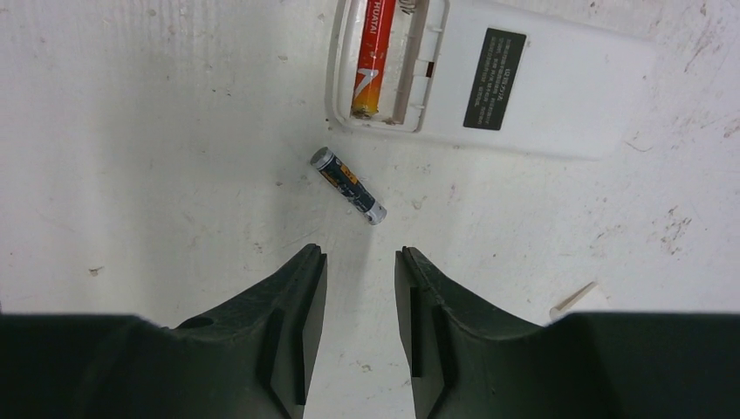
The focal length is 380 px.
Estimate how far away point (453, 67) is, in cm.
14.1
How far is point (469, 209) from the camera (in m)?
0.19
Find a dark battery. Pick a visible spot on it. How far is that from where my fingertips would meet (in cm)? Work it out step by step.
Where the fingertips would meet: pixel (359, 255), depth ≈ 14.9 cm
Dark battery: pixel (327, 163), depth ≈ 15.8 cm
Ahead = object depth - fingertip depth = 15.8 - 14.9 = 0.9 cm
Right of the fingertips ≈ -1.3 cm
Down from the fingertips ≈ -3.7 cm
Distance = sqrt(ahead^2 + right^2 + down^2) = sqrt(0.9^2 + (-1.3)^2 + (-3.7)^2) = 4.0 cm
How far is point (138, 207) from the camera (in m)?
0.16
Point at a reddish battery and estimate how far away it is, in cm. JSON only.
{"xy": [368, 51], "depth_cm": 13.7}
